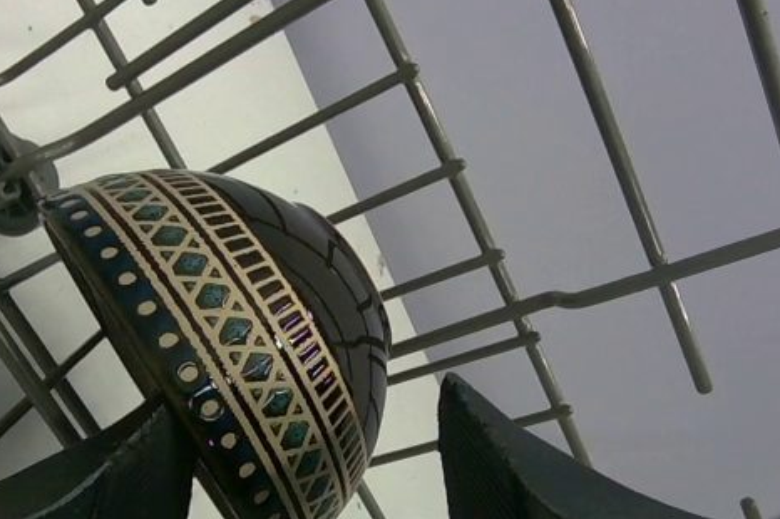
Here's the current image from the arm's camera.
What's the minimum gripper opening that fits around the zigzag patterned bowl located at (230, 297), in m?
0.083 m.
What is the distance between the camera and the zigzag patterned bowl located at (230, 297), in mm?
126 mm.
